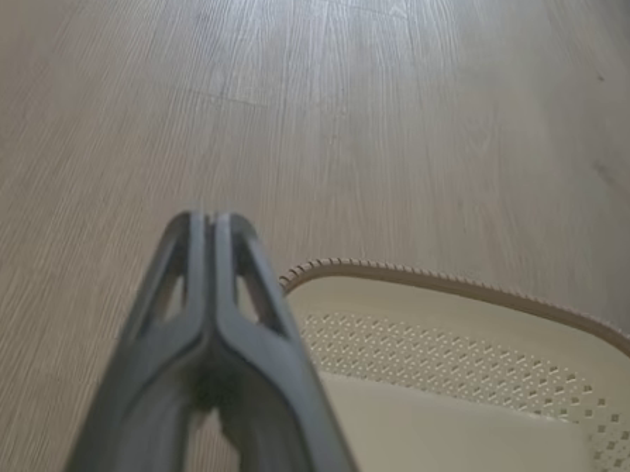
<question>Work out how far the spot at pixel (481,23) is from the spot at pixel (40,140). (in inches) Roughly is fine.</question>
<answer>About 31 in</answer>
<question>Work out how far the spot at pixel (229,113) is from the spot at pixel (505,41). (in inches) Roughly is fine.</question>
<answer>About 21 in</answer>
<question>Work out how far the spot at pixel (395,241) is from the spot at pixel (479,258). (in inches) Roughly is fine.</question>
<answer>About 4 in</answer>
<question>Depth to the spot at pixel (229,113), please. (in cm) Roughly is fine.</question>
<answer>About 84 cm</answer>
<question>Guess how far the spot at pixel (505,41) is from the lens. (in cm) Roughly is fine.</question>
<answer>About 114 cm</answer>
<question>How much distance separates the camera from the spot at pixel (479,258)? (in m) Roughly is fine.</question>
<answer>About 0.79 m</answer>
